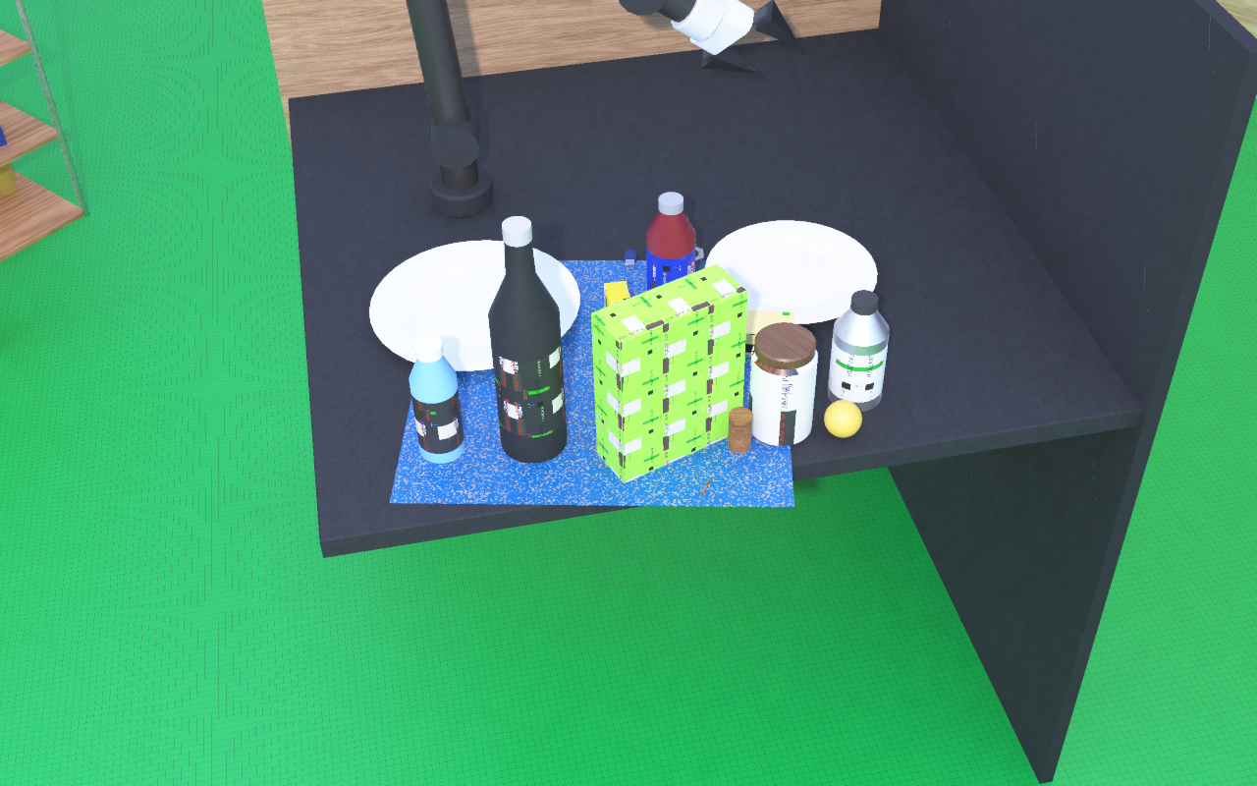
I'd like the distance from the camera to pixel (1221,545). ~2.57 m.
Distance of the cylinder at pixel (739,429) from the lens? ~1.67 m.
Is it the case that the jar at pixel (783,383) is closer to the camera than pixel (441,43)? Yes.
